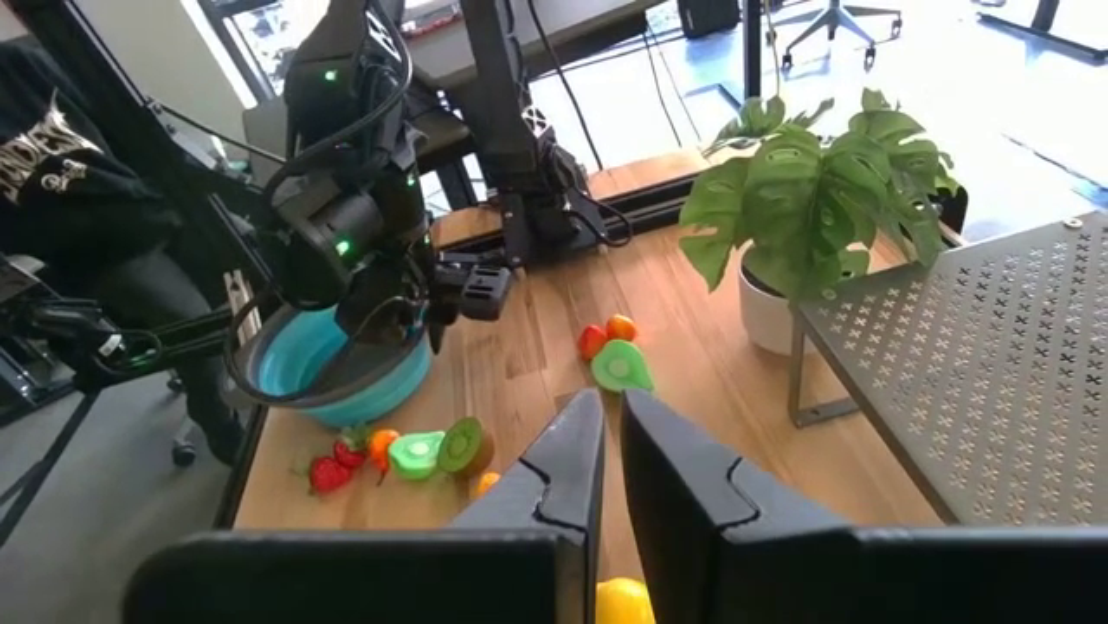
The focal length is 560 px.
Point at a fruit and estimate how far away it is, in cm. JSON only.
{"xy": [468, 449], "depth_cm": 47.8}
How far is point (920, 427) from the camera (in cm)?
29.4
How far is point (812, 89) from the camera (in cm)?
274.9
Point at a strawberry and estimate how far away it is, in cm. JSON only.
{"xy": [329, 475], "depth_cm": 50.8}
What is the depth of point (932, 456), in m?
0.281
